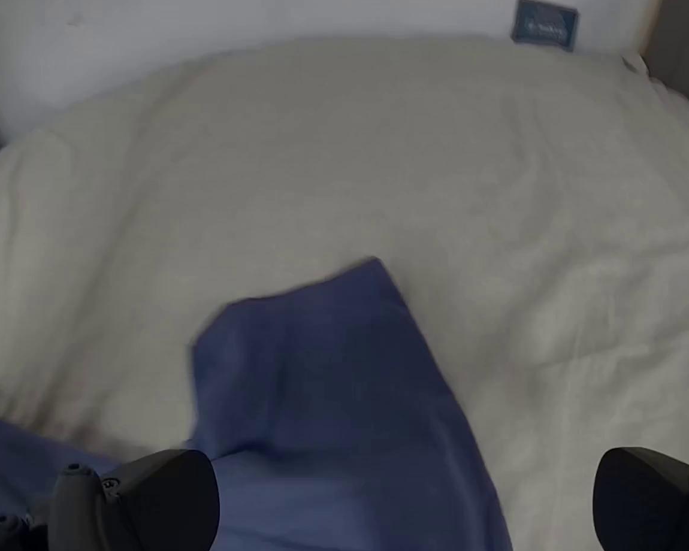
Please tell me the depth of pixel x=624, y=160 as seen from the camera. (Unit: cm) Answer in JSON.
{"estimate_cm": 29.2}
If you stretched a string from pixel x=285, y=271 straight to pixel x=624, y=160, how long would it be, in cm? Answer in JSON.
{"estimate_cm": 39.3}
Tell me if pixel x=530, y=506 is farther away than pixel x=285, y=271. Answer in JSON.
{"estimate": false}
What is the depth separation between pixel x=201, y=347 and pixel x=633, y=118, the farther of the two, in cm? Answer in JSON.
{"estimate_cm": 13.3}
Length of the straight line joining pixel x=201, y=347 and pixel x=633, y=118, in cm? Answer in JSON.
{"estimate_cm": 61.9}
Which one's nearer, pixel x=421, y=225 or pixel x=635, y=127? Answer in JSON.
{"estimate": "pixel x=421, y=225"}
